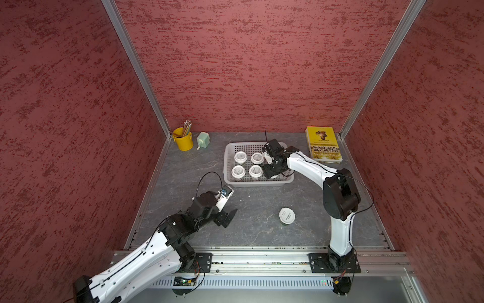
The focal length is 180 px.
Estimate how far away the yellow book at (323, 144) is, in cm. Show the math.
Endpoints: (309, 149), (337, 140)
Real size ≈ 19.1 cm
Size in pixels = sqrt((337 - 309)^2 + (149 - 140)^2) = 29 px
Depth = focal length * real size / size in pixels = 180 * 19.1 / 29 = 118.6 cm
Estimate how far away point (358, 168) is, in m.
1.108
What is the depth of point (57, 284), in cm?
54.1
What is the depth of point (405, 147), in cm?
77.8
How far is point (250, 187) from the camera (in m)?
0.975
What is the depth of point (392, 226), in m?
0.853
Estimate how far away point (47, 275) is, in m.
0.513
